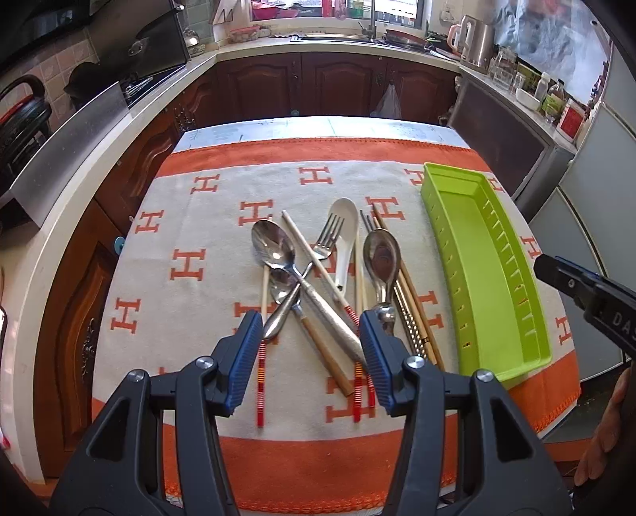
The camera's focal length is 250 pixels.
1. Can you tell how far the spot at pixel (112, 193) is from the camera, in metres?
0.337 m
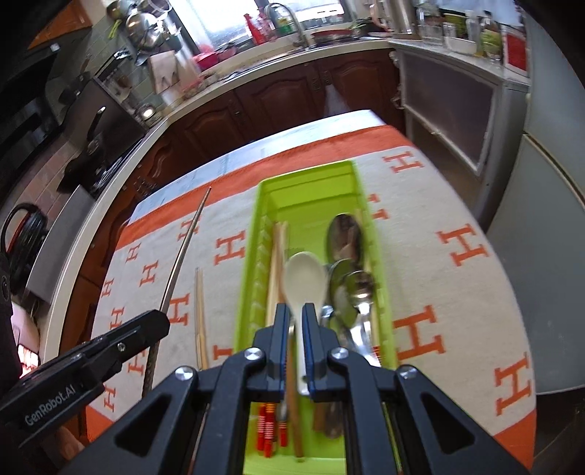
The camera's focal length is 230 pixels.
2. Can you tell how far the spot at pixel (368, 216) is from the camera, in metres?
0.185 m
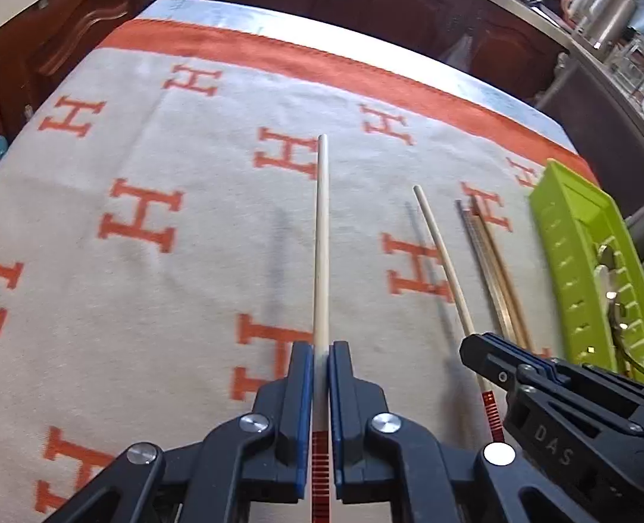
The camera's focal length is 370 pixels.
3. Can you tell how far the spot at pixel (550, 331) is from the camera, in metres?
0.241 m
